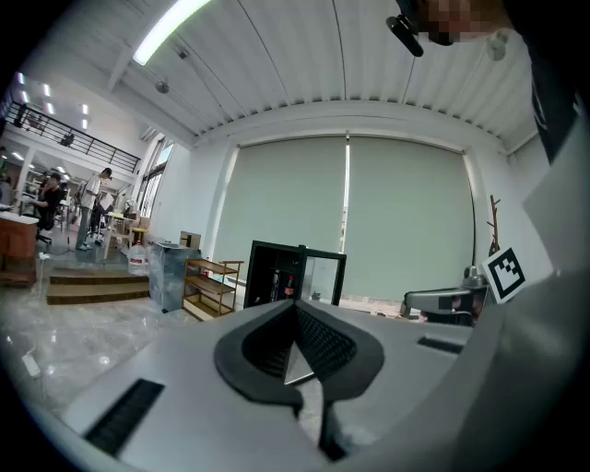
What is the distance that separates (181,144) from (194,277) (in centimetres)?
259.9

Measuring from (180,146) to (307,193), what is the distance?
11.664 feet

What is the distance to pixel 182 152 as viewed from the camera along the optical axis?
8.015 feet

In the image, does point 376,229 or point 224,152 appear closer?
point 376,229

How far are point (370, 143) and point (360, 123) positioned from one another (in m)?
0.277

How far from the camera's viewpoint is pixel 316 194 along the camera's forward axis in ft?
5.290

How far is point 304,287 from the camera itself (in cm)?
82.5

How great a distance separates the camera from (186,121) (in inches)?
68.13

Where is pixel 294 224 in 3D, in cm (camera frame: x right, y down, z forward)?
(1.5, -11.3, 164.4)

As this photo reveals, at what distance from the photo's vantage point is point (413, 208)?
4.116 ft

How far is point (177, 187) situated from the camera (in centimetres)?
226.6

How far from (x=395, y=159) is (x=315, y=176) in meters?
1.039

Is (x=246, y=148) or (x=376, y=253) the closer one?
(x=376, y=253)

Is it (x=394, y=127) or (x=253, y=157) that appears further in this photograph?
(x=253, y=157)

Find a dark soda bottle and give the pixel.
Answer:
(288, 286)

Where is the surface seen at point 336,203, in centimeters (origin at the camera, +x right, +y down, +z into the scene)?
(48.8, -35.2, 153.3)

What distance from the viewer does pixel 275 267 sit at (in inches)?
46.71

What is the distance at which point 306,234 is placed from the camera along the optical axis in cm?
158.5

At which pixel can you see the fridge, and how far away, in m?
[268, 276], 1.111 m
